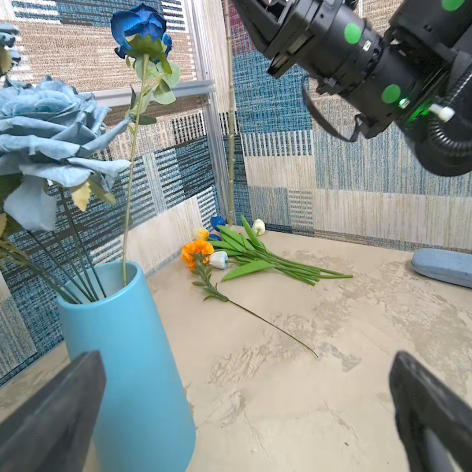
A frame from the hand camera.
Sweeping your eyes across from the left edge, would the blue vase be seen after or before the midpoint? before
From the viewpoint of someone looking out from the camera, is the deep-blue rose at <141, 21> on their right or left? left
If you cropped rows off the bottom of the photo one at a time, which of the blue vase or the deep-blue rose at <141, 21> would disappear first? the blue vase
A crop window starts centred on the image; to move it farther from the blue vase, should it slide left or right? right
